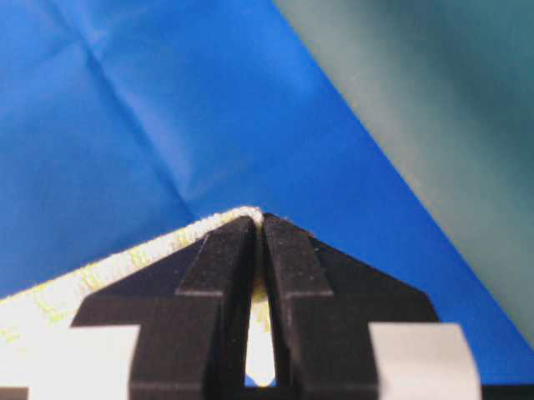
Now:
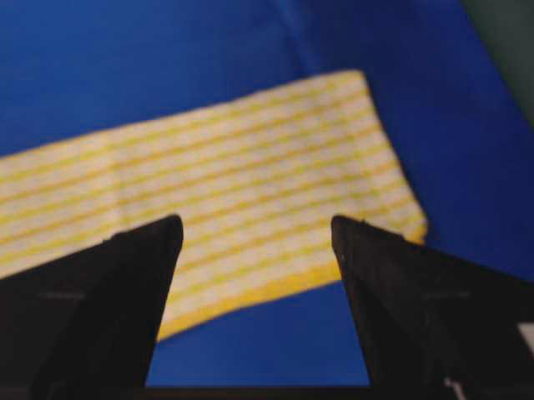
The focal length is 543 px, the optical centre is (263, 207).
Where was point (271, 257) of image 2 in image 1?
hidden
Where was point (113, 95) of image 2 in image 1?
out of view
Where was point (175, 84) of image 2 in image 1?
out of view
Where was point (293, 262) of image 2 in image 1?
hidden
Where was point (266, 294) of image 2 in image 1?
hidden
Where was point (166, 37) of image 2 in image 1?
out of view
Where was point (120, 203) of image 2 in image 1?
out of view
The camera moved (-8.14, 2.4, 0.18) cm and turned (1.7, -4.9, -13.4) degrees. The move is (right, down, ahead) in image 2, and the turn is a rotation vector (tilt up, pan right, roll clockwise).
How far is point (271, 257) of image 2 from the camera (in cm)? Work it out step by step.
Same point in image 1: hidden, so can't triangulate
Depth by eye ≈ 31.0 cm
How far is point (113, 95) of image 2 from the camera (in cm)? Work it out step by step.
Same point in image 1: out of view, so can't triangulate
Depth by eye ≈ 36.5 cm
